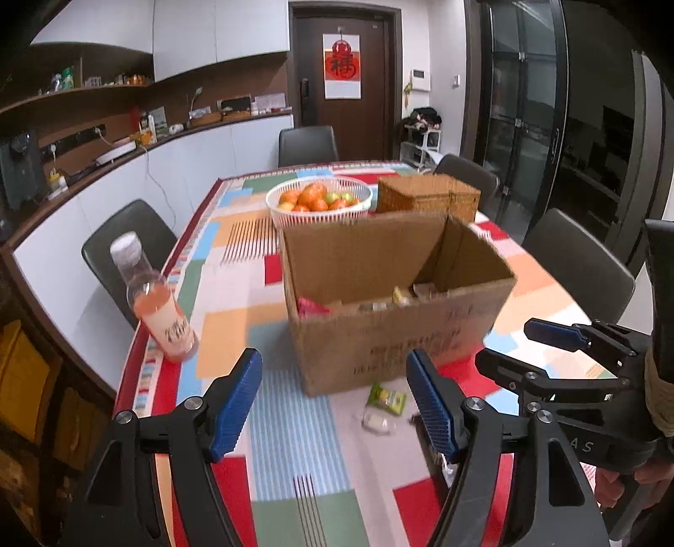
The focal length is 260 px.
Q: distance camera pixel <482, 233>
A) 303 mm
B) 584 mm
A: B
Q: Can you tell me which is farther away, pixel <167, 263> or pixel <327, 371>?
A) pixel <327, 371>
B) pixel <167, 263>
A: B
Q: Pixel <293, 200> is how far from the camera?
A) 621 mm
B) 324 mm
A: A
